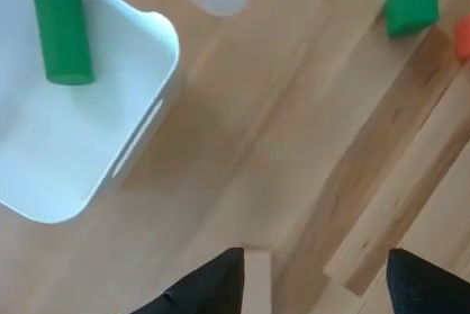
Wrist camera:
[request] Which way does the green block at (61, 39) travel if it's shoved inward, toward the photo's middle, left or right?
[reply] right
[request] After a horizontal flip of the picture, would the tan block at (254, 287) sit further to the right or left than the green block at (61, 39)?
[reply] left
[request] Cropping slivers off the image's upper edge, which object is lost sooner, the green block at (61, 39) or the tan block at (254, 287)?
[reply] the green block
